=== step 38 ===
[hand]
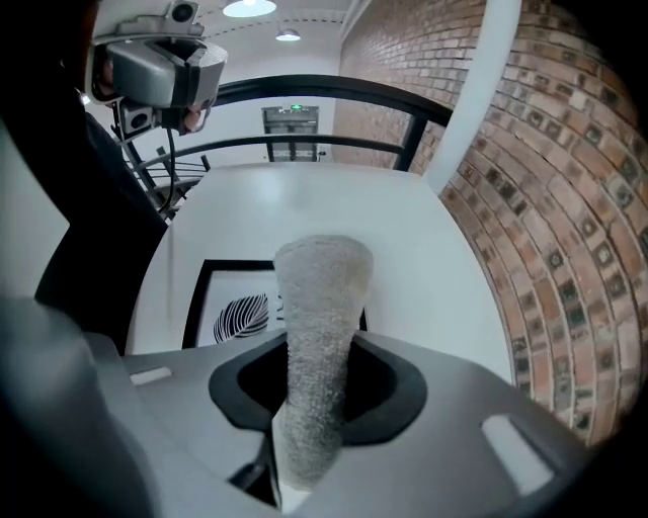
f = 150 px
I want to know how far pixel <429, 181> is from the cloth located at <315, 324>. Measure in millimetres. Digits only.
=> 621
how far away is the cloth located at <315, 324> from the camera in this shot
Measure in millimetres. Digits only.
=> 84
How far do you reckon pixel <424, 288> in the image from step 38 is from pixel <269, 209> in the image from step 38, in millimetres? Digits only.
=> 271
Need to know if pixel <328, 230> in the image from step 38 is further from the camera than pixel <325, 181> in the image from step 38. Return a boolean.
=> false
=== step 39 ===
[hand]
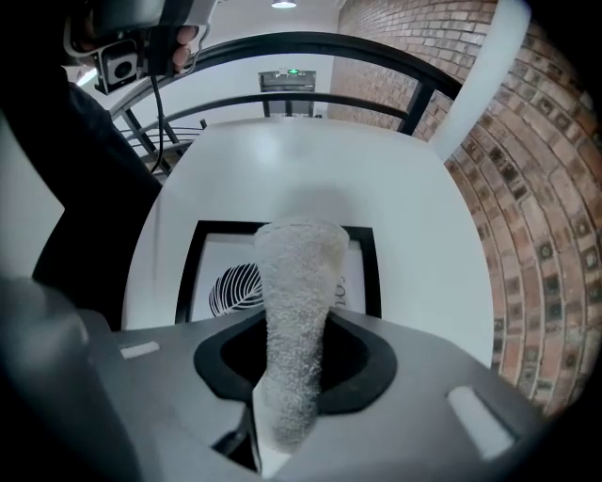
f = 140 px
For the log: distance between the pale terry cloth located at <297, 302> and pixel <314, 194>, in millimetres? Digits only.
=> 137
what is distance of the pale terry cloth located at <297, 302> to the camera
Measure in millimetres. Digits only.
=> 85
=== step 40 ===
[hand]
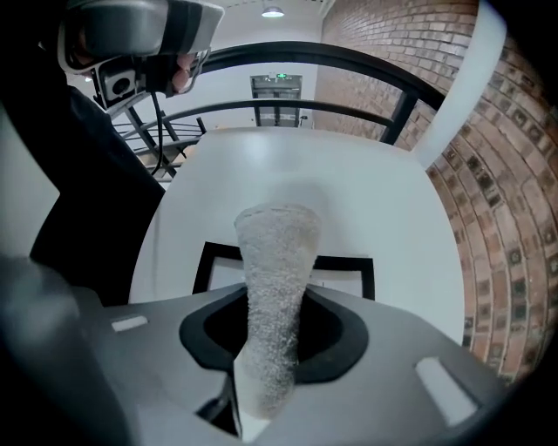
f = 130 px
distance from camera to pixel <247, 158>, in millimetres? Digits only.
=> 223
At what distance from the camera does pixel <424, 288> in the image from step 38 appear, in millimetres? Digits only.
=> 192
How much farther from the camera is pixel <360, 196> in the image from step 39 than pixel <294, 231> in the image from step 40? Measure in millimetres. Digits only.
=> 83
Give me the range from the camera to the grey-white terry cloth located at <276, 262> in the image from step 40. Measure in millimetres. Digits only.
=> 91
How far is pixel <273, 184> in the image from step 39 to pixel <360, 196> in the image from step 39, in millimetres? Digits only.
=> 120
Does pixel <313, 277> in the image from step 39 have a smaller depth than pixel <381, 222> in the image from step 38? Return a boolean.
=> true
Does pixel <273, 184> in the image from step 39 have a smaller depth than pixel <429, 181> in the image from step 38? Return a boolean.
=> true
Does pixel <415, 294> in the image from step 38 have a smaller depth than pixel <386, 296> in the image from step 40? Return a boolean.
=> false
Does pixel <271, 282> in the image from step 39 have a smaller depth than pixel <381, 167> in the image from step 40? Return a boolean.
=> true
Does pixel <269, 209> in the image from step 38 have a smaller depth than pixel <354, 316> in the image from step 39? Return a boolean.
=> false
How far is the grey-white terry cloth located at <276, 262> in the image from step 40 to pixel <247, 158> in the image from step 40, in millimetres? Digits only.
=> 202
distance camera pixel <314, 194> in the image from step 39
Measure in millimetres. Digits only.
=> 179
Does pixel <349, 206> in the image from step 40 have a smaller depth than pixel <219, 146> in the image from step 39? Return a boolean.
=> true
